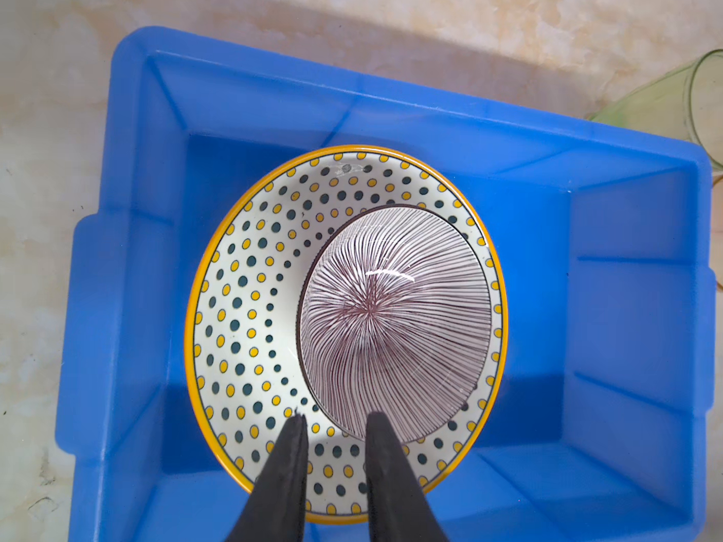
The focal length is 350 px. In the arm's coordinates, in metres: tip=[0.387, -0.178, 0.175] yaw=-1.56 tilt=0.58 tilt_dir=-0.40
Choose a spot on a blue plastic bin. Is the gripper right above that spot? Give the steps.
Blue plastic bin: pixel (580, 478)
Where the gripper would land: (277, 342)
Gap right in the image ≈ 0.228 m
Gap up in the image ≈ -0.109 m
Image right, in the arm's axes = (cos(yaw), sin(yaw)) = (cos(-1.56), sin(-1.56)) = (0.011, -1.000)
Image up, in the arm's axes = (-sin(yaw), cos(yaw)) = (1.000, 0.011)
Move = gap right × image right + gap up × image up = 0.228 × (0.011, -1.000) + (-0.109) × (1.000, 0.011) = (-0.106, -0.229) m
Target = tip + move = (0.387, -0.178) + (-0.106, -0.229) = (0.281, -0.407) m
Distance to move = √((-0.106)² + (-0.229)²) = 0.252 m
Lined up (within 0.02 m)? 0.252 ≥ 0.02, so no
